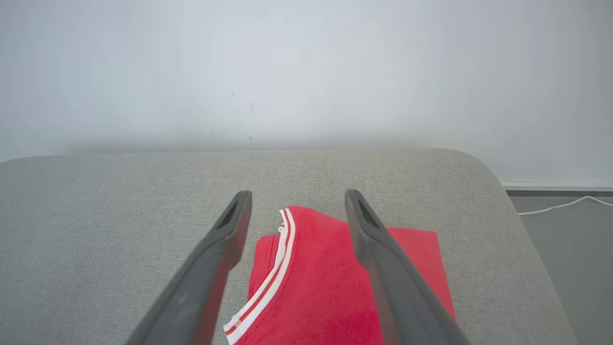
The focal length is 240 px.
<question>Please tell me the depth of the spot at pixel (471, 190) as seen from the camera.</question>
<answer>I'd say 35.5 centimeters.</answer>
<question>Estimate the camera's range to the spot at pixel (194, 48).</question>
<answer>The camera is 40.9 centimeters from the spot at pixel (194, 48).</answer>
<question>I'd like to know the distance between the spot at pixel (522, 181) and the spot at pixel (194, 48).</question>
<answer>~85.3 centimeters</answer>
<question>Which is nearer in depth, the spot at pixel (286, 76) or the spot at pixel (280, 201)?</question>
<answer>The spot at pixel (280, 201) is nearer.</answer>
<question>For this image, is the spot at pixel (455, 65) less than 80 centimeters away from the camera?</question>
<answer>yes</answer>
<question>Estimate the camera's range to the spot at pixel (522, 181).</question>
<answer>The depth is 62.8 centimeters.</answer>
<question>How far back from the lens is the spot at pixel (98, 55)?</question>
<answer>Somewhere near 43.3 centimeters.</answer>
